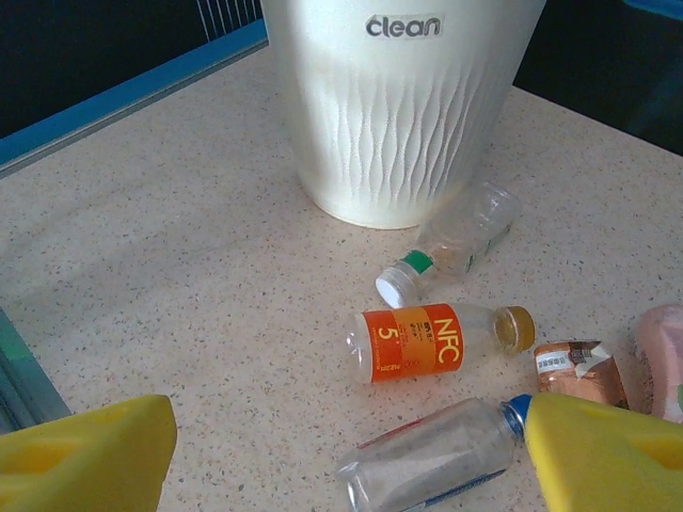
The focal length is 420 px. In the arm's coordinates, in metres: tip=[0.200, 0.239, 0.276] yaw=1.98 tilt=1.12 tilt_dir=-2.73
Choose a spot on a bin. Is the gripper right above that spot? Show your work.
Bin: pixel (395, 107)
Spot straight below the gripper: below the picture
Offset right in the picture ≈ 0.039 m
Offset up in the picture ≈ 0.271 m
Picture right, in the arm's axes = (cos(yaw), sin(yaw)) = (cos(1.98), sin(1.98)) = (-0.398, 0.917)
Picture up, in the arm's axes = (-sin(yaw), cos(yaw)) = (-0.917, -0.398)
Move = offset right × picture right + offset up × picture up = 0.039 × (-0.398, 0.917) + 0.271 × (-0.917, -0.398) = (-0.264, -0.072) m
Target = tip + move = (0.200, 0.239) + (-0.264, -0.072) = (-0.064, 0.167) m
Distance to move = √((-0.264)² + (-0.072)²) = 0.274 m
Lined up (within 0.02 m)? 0.274 ≥ 0.02, so no
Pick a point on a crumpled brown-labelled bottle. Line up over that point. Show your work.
Crumpled brown-labelled bottle: pixel (576, 368)
Spot straight below the gripper: below the picture
Offset right in the picture ≈ 0.171 m
Offset up in the picture ≈ 0.098 m
Picture right, in the arm's axes = (cos(yaw), sin(yaw)) = (cos(1.98), sin(1.98)) = (-0.398, 0.917)
Picture up, in the arm's axes = (-sin(yaw), cos(yaw)) = (-0.917, -0.398)
Move = offset right × picture right + offset up × picture up = 0.171 × (-0.398, 0.917) + 0.098 × (-0.917, -0.398) = (-0.158, 0.118) m
Target = tip + move = (0.200, 0.239) + (-0.158, 0.118) = (0.042, 0.357) m
Distance to move = √((-0.158)² + 0.118²) = 0.197 m
Lined up already (within 0.02 m)? 0.197 ≥ 0.02, so no
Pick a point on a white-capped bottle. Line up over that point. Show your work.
White-capped bottle: pixel (454, 251)
Spot straight below the gripper: below the picture
Offset right in the picture ≈ 0.099 m
Offset up in the picture ≈ 0.215 m
Picture right, in the arm's axes = (cos(yaw), sin(yaw)) = (cos(1.98), sin(1.98)) = (-0.398, 0.917)
Picture up, in the arm's axes = (-sin(yaw), cos(yaw)) = (-0.917, -0.398)
Move = offset right × picture right + offset up × picture up = 0.099 × (-0.398, 0.917) + 0.215 × (-0.917, -0.398) = (-0.237, 0.005) m
Target = tip + move = (0.200, 0.239) + (-0.237, 0.005) = (-0.037, 0.244) m
Distance to move = √((-0.237)² + 0.005²) = 0.237 m
Lined up already (within 0.02 m)? 0.237 ≥ 0.02, so no
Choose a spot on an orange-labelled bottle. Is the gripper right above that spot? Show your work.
Orange-labelled bottle: pixel (427, 341)
Spot straight below the gripper: below the picture
Offset right in the picture ≈ 0.063 m
Offset up in the picture ≈ 0.122 m
Picture right, in the arm's axes = (cos(yaw), sin(yaw)) = (cos(1.98), sin(1.98)) = (-0.398, 0.917)
Picture up, in the arm's axes = (-sin(yaw), cos(yaw)) = (-0.917, -0.398)
Move = offset right × picture right + offset up × picture up = 0.063 × (-0.398, 0.917) + 0.122 × (-0.917, -0.398) = (-0.137, 0.009) m
Target = tip + move = (0.200, 0.239) + (-0.137, 0.009) = (0.063, 0.248) m
Distance to move = √((-0.137)² + 0.009²) = 0.137 m
Lined up (within 0.02 m)? 0.137 ≥ 0.02, so no
